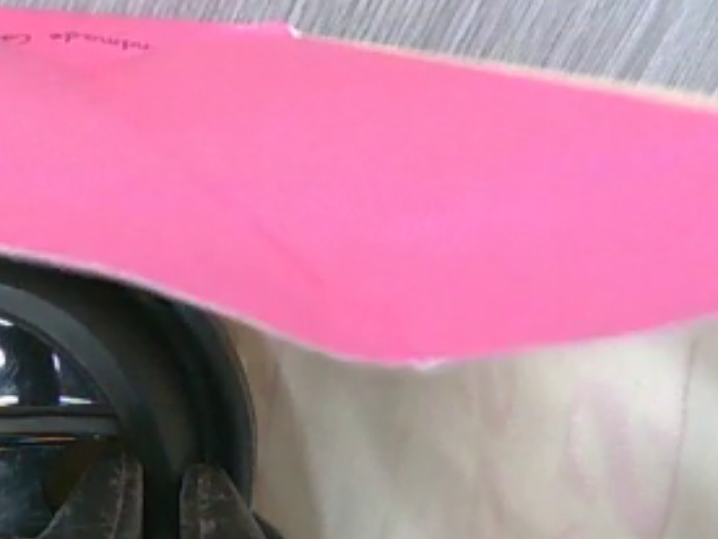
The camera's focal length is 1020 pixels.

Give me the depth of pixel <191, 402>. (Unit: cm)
15.1 centimeters
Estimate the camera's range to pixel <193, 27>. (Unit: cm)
30.4 centimeters
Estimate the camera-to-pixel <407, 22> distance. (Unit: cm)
32.6 centimeters
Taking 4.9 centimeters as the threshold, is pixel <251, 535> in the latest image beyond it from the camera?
yes
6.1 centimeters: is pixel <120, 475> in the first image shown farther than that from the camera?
yes
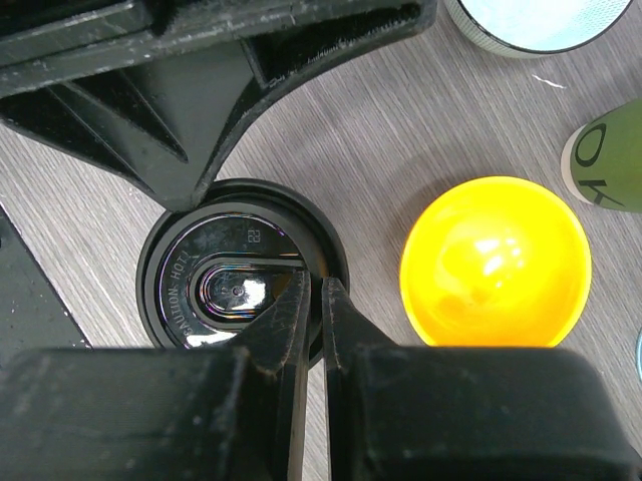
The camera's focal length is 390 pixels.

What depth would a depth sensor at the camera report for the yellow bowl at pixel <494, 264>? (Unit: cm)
25.8 centimeters
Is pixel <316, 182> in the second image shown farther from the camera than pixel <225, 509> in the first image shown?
yes
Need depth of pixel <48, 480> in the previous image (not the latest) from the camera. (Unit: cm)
14.0 centimeters
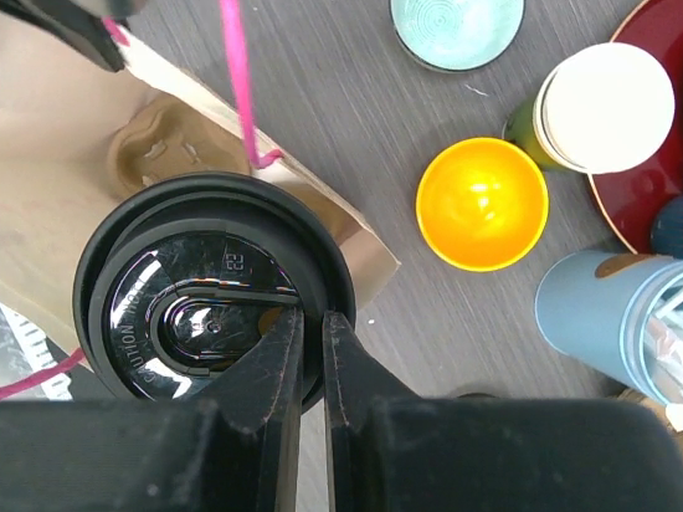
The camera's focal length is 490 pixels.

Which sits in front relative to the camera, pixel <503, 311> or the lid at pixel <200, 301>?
the lid at pixel <200, 301>
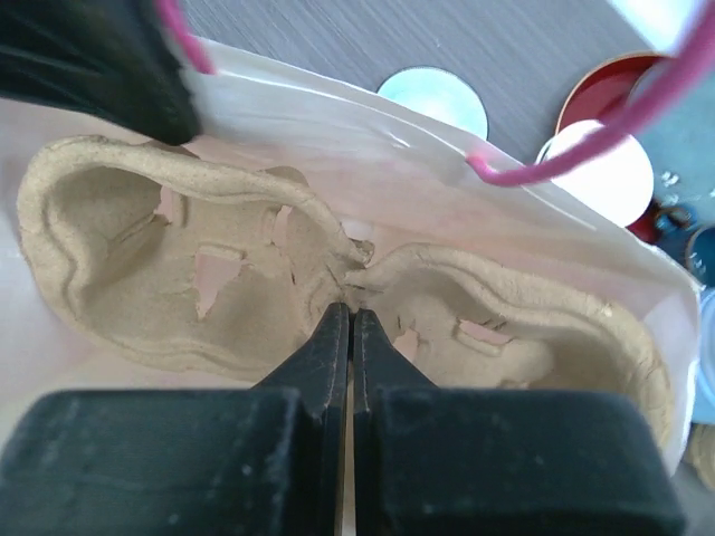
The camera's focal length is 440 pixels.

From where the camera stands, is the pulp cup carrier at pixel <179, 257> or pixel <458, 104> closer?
the pulp cup carrier at pixel <179, 257>
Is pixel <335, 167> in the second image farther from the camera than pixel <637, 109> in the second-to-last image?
no
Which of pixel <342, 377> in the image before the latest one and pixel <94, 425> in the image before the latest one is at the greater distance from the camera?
pixel <342, 377> in the image before the latest one
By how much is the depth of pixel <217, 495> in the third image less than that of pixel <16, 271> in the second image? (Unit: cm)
22.3 centimeters
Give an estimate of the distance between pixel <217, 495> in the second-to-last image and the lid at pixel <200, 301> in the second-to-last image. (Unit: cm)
9.8 centimeters
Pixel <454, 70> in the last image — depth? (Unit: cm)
48.0 centimeters
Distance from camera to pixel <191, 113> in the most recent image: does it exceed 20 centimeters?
no
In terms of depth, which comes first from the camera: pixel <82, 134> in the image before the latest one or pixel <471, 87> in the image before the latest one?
pixel <82, 134> in the image before the latest one
